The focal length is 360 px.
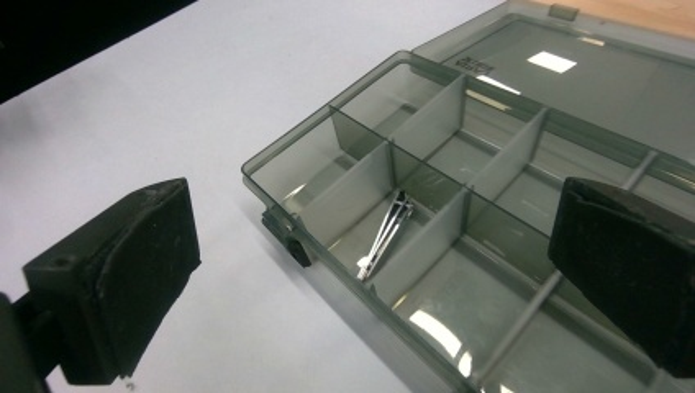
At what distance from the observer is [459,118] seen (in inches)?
8.82

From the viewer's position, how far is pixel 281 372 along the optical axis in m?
0.164

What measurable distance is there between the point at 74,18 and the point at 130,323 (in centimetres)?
49.4

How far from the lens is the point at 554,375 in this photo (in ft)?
0.471

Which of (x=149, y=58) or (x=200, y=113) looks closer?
(x=200, y=113)

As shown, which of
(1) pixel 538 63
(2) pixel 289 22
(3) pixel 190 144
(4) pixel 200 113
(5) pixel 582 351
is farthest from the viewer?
(2) pixel 289 22

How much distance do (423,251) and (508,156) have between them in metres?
0.064

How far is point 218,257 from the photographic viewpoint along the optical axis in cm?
20.8

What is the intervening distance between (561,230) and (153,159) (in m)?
0.278

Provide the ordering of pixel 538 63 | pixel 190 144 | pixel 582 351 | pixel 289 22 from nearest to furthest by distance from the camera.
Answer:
pixel 582 351 < pixel 538 63 < pixel 190 144 < pixel 289 22

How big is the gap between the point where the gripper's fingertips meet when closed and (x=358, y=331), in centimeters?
8.1

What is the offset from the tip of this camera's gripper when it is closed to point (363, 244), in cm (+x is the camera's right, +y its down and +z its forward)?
(0.0, 2.0, 8.4)

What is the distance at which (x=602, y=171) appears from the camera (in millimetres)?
194

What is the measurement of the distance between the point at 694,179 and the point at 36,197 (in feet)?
1.311

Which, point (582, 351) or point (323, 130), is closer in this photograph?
point (582, 351)

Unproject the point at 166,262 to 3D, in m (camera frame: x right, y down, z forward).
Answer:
(-0.037, 0.014, 0.074)

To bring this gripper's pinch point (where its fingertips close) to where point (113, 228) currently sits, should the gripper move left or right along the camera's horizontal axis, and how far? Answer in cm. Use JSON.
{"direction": "left", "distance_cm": 5.0}

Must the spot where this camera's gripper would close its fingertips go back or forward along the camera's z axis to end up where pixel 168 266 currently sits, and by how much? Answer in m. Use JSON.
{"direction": "back", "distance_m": 0.038}

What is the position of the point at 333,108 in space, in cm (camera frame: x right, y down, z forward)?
(-0.8, -5.0, 20.6)

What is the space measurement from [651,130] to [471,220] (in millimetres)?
129

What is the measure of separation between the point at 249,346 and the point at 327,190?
3.36 inches

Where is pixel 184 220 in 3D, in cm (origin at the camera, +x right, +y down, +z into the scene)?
(-3.7, 0.5, 8.0)

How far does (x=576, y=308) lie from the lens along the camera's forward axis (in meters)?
0.156

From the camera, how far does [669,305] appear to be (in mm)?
62

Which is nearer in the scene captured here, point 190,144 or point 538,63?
point 538,63

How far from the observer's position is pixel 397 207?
20.5cm

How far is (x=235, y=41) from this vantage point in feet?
1.191
